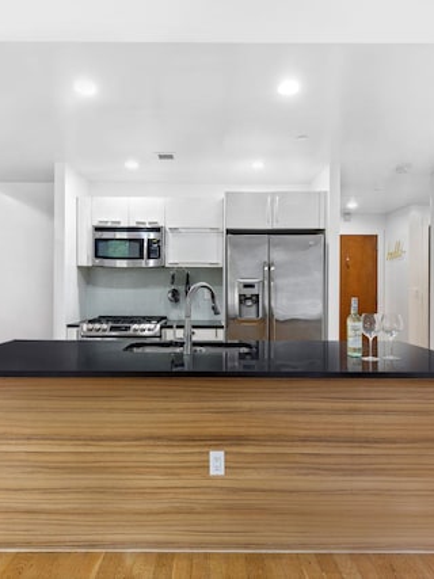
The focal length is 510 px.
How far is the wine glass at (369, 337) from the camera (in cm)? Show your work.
Opposite edges: (370, 313), (370, 361)
Actual size ≈ 23.0 cm
Size in the image = 361 − 313 = 48 px
Depth = focal length × actual size ÷ size in the image = 510 × 23.0 ÷ 48 = 244.4 cm
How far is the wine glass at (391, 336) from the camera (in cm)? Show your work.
Opposite edges: (392, 314), (388, 360)
Actual size ≈ 21.3 cm
Size in the image = √((392 − 388)² + (360 − 314)²) = 46 px
Depth = focal length × actual size ÷ size in the image = 510 × 21.3 ÷ 46 = 236.2 cm
